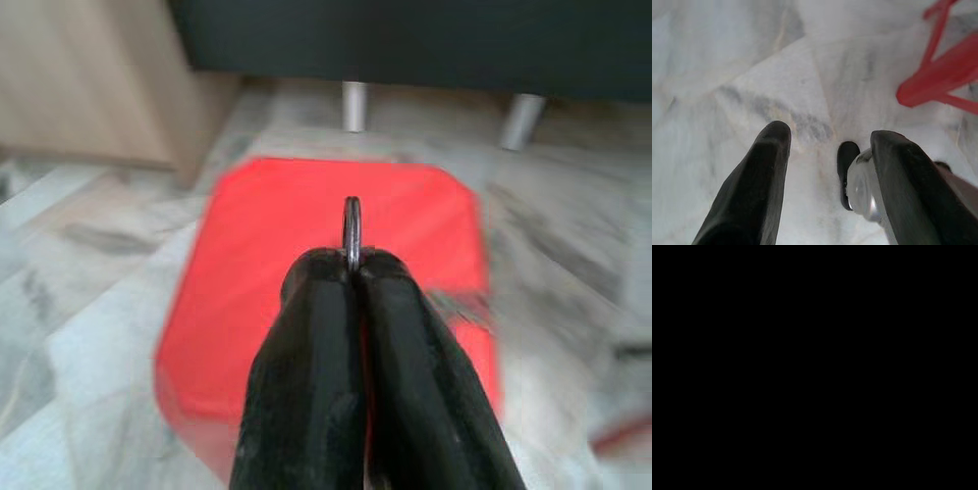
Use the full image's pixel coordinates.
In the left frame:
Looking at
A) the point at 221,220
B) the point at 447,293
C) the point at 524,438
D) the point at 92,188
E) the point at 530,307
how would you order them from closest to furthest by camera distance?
the point at 447,293
the point at 221,220
the point at 524,438
the point at 530,307
the point at 92,188

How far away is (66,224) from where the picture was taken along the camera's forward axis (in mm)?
971

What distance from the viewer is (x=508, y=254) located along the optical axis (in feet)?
2.83

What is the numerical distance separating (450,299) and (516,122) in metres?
0.79

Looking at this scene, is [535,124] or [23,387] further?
[535,124]

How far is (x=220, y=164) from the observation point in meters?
1.05

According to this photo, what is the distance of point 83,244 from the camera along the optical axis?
3.065ft

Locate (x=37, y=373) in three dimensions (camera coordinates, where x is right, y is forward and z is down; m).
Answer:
(-0.535, 0.779, 0.249)

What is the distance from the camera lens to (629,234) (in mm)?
872

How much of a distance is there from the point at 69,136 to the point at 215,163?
1.069 feet

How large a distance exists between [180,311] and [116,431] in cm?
52.1

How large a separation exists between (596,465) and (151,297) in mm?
845

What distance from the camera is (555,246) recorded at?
34.21 inches

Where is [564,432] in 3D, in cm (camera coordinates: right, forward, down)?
(39.8, 67.2, 31.2)

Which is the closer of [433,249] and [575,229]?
[433,249]

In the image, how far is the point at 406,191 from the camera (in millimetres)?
395

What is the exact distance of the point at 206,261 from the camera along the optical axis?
0.36 metres
